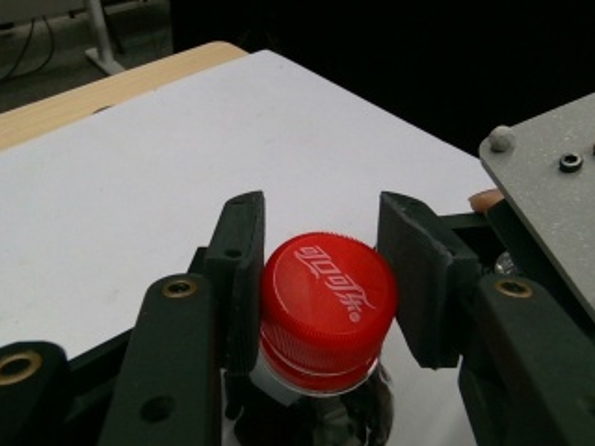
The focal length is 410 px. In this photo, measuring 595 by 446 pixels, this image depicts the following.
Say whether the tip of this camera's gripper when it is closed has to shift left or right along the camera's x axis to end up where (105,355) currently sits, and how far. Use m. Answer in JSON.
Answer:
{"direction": "left", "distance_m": 0.043}

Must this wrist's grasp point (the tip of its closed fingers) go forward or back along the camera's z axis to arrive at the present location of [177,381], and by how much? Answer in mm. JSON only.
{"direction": "back", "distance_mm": 58}

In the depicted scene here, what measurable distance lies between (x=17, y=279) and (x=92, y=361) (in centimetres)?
29.0

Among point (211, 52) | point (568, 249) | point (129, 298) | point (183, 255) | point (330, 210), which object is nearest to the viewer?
point (568, 249)

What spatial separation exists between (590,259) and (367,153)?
378 mm

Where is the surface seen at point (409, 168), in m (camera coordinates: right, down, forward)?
(0.124, -0.061, 0.446)

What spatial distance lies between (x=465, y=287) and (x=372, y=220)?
30.9cm

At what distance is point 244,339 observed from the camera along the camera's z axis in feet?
0.274

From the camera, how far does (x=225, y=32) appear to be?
1332 mm

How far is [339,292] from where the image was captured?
102 millimetres

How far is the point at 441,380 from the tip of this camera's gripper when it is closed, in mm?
229

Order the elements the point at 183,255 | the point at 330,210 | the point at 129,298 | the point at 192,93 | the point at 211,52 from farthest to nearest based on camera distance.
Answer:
1. the point at 211,52
2. the point at 192,93
3. the point at 330,210
4. the point at 183,255
5. the point at 129,298

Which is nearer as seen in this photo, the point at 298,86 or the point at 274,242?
the point at 274,242

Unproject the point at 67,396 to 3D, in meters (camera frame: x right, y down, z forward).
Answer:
(-0.036, 0.027, 0.063)

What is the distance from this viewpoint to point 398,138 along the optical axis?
48.2 cm

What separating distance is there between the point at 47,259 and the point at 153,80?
1.007 ft

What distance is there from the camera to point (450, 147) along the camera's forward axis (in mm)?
480

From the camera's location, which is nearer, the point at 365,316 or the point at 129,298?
the point at 365,316

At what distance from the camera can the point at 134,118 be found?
17.54 inches

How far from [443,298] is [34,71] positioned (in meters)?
1.919

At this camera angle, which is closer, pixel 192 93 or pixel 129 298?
pixel 129 298

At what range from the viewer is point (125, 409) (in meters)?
0.049

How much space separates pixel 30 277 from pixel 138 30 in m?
1.894

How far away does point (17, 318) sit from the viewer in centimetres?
28.1

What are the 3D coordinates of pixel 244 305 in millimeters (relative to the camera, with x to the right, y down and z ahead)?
(-11, 16, 80)

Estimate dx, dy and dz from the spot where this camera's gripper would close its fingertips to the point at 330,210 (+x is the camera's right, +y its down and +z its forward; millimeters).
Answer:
(22, -14, 275)

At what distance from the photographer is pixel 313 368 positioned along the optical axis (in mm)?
98
